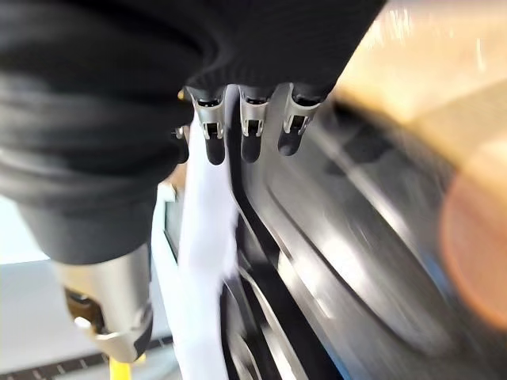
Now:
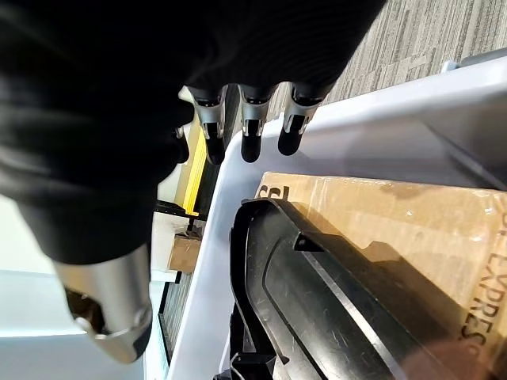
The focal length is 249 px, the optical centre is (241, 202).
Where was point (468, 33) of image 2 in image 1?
out of view
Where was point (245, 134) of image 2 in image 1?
on the gripper
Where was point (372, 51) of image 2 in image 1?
out of view
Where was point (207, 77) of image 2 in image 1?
on the gripper
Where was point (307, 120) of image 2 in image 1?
on the gripper
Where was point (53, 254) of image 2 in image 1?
on the gripper
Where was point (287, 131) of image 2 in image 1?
on the gripper
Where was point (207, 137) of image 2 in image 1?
on the gripper
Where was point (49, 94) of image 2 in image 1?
on the gripper
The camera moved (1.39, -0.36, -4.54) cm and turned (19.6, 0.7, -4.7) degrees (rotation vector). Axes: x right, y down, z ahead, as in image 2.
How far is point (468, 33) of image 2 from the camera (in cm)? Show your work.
Same point in image 1: out of view, so can't triangulate
Depth by eye: about 44.6 cm
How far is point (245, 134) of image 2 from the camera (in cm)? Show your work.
Same point in image 1: it moves with the camera, so can't triangulate
Depth by eye: about 15.9 cm
